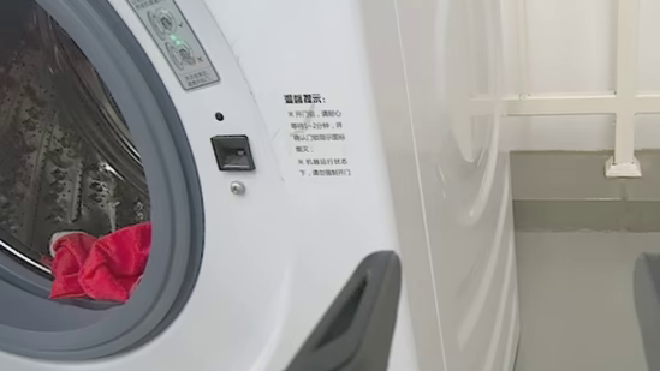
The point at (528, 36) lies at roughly 109.7 cm from the camera.
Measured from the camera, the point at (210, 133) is 37.6 cm away.
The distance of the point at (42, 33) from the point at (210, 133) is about 45.8 cm.
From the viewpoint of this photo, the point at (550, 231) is 104.9 cm away.
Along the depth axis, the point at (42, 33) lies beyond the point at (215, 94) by 38.0 cm.
